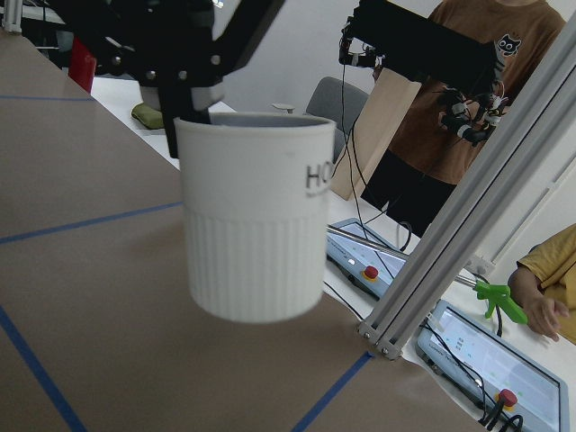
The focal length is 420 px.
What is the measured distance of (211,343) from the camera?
1.651 feet

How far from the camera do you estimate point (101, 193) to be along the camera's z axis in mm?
667

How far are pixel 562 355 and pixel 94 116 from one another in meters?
1.24

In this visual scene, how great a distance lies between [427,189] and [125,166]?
1.10 meters

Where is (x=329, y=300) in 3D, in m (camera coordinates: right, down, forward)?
(0.065, 0.137, 0.664)

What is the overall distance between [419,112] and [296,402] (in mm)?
1246

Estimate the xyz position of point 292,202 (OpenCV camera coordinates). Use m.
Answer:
(0.002, -0.007, 0.239)

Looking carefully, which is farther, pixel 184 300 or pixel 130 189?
pixel 130 189

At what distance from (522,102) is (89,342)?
53.2cm

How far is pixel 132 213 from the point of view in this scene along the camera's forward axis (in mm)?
654

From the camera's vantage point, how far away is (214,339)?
1.676 feet

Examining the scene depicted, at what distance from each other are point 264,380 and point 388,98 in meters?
0.92

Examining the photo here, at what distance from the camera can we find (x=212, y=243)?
24.6cm

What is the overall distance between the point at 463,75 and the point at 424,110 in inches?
16.96

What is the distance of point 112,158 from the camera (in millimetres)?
770

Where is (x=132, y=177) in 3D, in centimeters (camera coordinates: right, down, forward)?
(-27.8, -6.6, 74.1)

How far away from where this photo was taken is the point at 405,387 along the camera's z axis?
56.9 centimetres

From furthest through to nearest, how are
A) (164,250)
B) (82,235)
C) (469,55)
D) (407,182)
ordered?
(407,182), (469,55), (164,250), (82,235)

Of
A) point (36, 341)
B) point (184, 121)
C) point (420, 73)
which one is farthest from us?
point (420, 73)

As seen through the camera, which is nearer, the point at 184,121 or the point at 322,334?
the point at 184,121

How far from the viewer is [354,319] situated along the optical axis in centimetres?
64.5

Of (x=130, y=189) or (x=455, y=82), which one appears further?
(x=455, y=82)

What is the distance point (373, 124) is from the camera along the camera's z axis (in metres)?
1.22
